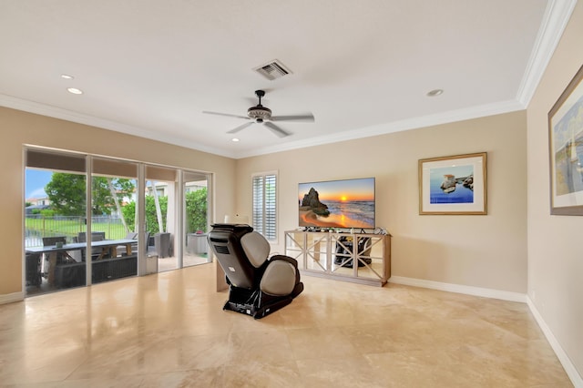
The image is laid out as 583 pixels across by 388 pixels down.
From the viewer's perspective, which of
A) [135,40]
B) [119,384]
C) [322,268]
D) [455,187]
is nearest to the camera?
[119,384]

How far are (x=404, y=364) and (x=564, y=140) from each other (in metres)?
2.18

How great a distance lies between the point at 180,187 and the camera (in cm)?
592

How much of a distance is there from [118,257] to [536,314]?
20.4 feet

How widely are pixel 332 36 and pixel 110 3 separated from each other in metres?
1.73

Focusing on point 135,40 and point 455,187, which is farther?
point 455,187

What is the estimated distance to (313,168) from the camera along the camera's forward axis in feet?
18.6

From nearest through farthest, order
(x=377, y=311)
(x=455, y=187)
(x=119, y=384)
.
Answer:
(x=119, y=384) < (x=377, y=311) < (x=455, y=187)

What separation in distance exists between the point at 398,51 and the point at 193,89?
2.41 m

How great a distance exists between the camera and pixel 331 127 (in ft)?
16.2

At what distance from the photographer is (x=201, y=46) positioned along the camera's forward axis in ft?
8.14

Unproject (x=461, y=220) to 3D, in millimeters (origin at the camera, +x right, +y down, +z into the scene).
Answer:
(2557, 405, 4016)

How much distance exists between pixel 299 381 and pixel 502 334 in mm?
2189

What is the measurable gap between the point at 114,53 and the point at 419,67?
3099 millimetres

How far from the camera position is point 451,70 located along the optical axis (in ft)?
9.56

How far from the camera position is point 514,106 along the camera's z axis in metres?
3.65

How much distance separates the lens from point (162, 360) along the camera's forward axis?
7.42 ft

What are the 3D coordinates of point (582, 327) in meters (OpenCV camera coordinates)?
(2.00, 0.92, 1.83)

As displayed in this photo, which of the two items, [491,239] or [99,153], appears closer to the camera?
[491,239]

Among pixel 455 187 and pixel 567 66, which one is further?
pixel 455 187

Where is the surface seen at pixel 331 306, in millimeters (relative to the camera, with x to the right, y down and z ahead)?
(519, 1473, 3492)

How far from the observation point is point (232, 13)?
2.07 meters

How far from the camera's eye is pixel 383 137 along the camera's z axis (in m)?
4.79
